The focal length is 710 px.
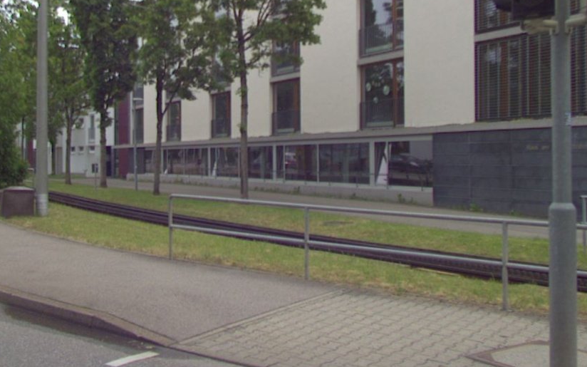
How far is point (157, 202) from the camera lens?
24.4 m

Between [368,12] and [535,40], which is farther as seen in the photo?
[368,12]

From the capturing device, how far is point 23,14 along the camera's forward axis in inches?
786

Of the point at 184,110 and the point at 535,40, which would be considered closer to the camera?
the point at 535,40

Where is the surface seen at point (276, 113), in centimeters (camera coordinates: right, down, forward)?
(-82, -310, 3270)

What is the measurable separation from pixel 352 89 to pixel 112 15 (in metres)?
11.4

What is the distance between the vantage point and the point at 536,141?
19.1 metres

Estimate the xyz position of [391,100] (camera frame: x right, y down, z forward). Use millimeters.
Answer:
(3789, -3228, 29222)

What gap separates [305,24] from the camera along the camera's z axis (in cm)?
2129

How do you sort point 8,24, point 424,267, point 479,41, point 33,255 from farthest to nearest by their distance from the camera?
point 479,41
point 8,24
point 424,267
point 33,255

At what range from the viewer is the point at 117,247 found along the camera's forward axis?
1134cm

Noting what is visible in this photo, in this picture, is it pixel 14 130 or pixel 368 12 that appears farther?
pixel 368 12

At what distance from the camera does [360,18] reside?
2735 centimetres

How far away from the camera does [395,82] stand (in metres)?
29.3

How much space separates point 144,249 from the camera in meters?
11.1

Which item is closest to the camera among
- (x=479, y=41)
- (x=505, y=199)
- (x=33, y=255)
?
(x=33, y=255)

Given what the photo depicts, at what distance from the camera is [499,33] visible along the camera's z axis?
852 inches

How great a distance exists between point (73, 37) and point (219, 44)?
15.6 meters

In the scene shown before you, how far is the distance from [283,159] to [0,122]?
44.8 ft

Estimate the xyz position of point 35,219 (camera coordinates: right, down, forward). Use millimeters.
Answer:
(-6066, 851, 16078)

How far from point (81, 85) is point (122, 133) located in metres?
15.1

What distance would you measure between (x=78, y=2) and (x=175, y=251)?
2329 cm

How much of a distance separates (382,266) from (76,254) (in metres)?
4.52
